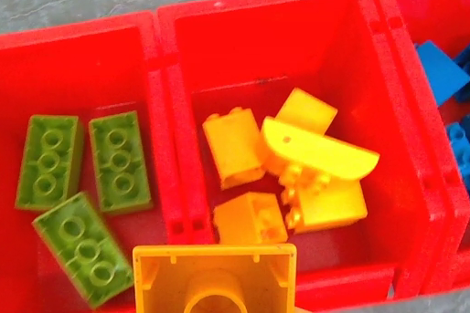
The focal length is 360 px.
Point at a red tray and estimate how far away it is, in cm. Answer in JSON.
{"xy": [449, 13], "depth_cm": 22.7}
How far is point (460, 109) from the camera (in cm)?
25.4
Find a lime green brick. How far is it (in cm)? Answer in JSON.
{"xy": [116, 140], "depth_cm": 24.1}
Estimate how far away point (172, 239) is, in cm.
16.7
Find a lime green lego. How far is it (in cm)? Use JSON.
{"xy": [73, 231], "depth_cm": 21.4}
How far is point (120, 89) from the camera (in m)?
0.24
